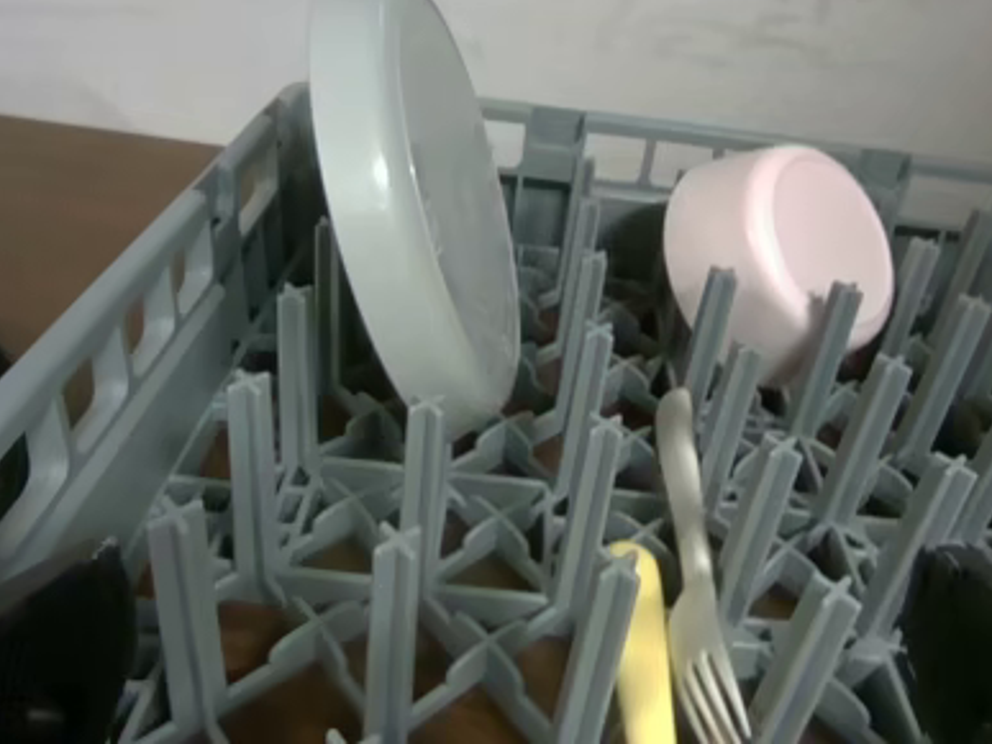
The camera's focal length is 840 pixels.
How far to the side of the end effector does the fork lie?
Right by 59 mm
